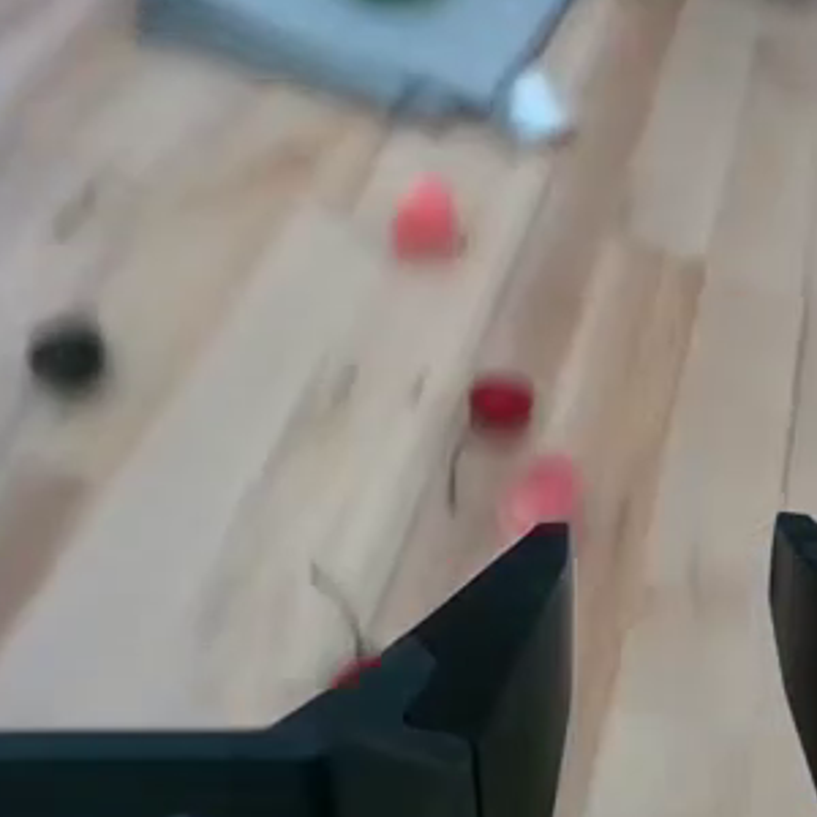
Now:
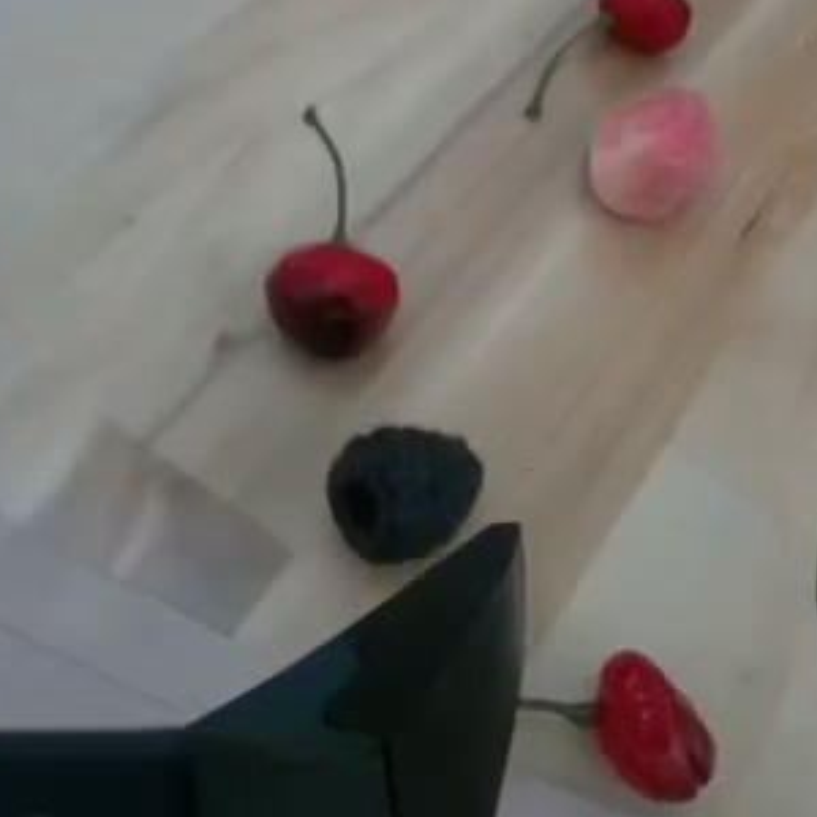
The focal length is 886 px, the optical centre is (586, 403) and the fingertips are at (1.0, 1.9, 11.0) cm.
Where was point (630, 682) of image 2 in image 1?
out of view
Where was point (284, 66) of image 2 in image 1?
[284, 543]
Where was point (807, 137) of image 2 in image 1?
[638, 439]
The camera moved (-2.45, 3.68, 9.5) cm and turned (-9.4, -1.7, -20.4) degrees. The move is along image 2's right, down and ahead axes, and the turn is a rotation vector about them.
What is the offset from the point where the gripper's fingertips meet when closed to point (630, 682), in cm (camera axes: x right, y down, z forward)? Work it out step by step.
Same point in image 1: out of view, so can't triangulate
Depth ≈ 14.9 cm
Right of the camera = (x − centre x) × depth / focal length = (630 − 586) × 14.9 / 886 = 0.7 cm
Down from the camera = (y − centre y) × depth / focal length = (682 − 403) × 14.9 / 886 = 4.7 cm
Offset = (right, down, depth) − fingertips = (0.7, 4.7, 14.9) − (1.0, 1.9, 11.0) = (-0.3, 2.8, 3.9) cm
Between the fingers? no
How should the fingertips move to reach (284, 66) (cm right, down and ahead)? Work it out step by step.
Same point in image 1: (284, 543)
Lens distortion: small
Corrected for the turn = (284, 543) rotated by (9.4, 1.7, 20.4) degrees = (309, 291)
Shift in y = 291 − 66 = 225 px
Pixels from centre = 291 − 403 = -112 px
Depth = (focal length × move down − pixels from centre × move ahead) / shift = (886 × 3.68 − (-112) × 9.5) / 225 = (3260.48 − (-1064)) / 225 = 4324.48 / 225 = 19.2 cm
Right of the camera = (x − centre x) × depth / focal length = (284 − 586) × 19.2 / 886 = -6.5 cm
Down from the camera = (y − centre y) × depth / focal length = (66 − 403) × 19.2 / 886 = -7.3 cm
Offset = (right, down, depth) − fingertips = (-6.5, -7.3, 19.2) − (1.0, 1.9, 11.0) = (-7.5, -9.2, 8.2) cm
Between the fingers? no
